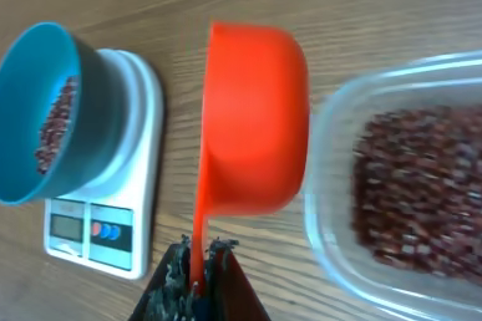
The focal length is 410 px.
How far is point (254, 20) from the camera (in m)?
0.356
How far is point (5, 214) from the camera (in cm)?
54.4
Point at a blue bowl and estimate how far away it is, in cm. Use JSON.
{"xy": [47, 57], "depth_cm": 41.8}
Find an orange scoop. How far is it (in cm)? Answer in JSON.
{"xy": [255, 105], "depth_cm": 10.7}
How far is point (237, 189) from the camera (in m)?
0.110
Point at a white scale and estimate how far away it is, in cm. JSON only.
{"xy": [97, 218], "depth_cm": 39.4}
